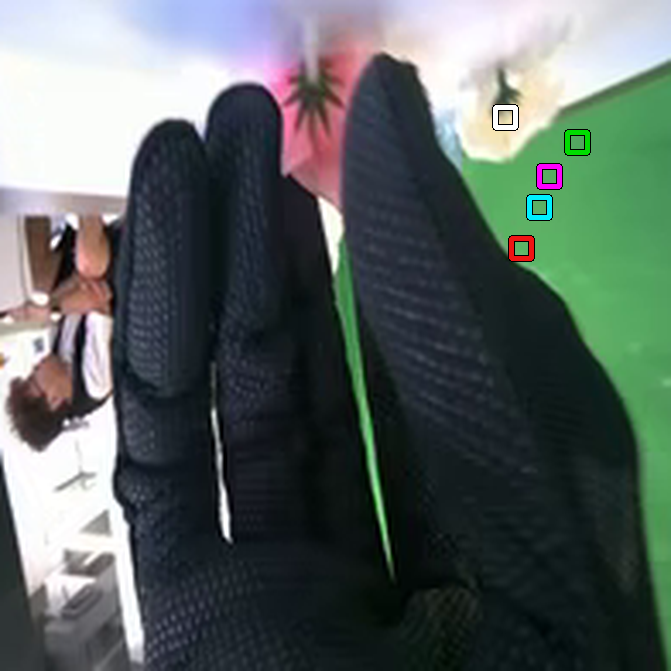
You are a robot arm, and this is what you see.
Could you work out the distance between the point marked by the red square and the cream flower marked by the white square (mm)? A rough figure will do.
1143 millimeters
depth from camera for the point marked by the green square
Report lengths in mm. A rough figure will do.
1105 millimeters
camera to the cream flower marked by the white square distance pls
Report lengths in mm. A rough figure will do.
183 millimeters
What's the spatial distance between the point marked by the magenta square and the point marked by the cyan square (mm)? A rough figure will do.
55 millimeters
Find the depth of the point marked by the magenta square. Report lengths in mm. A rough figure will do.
1149 millimeters
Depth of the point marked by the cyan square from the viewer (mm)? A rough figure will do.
1172 millimeters
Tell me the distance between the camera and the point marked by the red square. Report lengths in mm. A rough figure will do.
1209 millimeters
